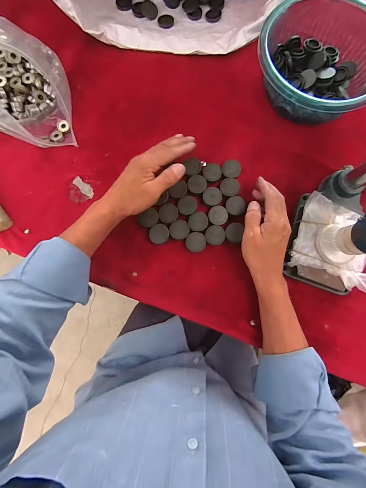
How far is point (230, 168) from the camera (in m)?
0.396
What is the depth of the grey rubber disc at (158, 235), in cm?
38.1
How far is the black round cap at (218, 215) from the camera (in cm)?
37.9
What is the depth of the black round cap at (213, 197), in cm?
38.9
